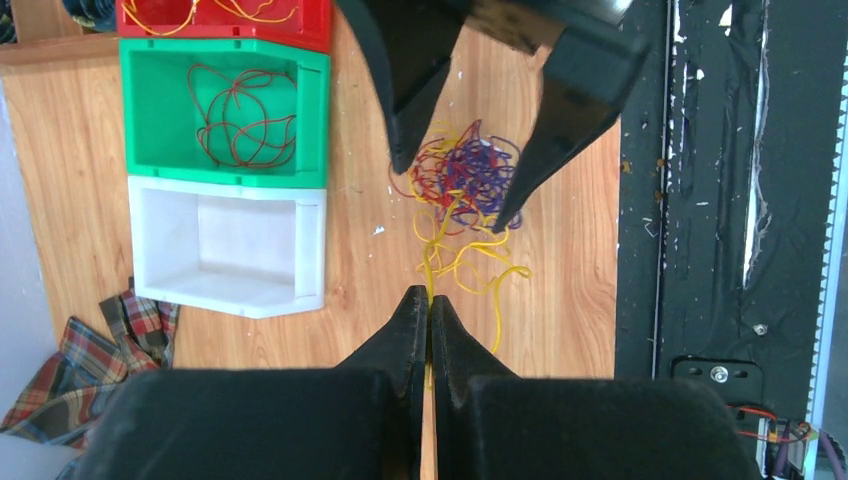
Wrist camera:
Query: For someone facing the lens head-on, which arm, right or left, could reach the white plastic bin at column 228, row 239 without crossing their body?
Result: right
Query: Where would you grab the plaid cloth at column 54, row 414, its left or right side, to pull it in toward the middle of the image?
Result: right
